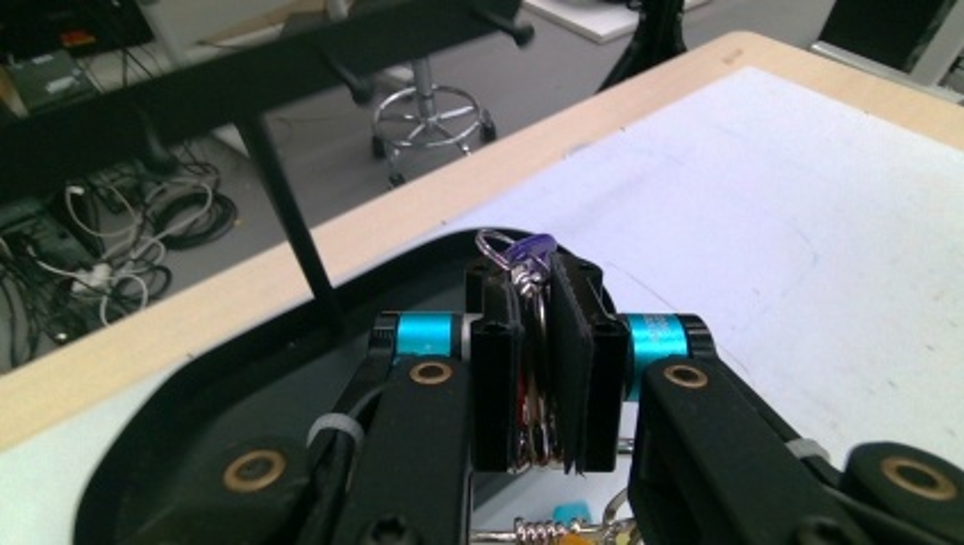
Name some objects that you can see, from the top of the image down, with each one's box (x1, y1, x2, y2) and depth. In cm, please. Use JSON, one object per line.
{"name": "black metal rack", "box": [0, 0, 532, 325], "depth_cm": 15.5}
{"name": "chrome swivel stool", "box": [373, 59, 496, 186], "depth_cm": 143.8}
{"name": "black cable bundle", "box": [148, 188, 236, 250], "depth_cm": 140.7}

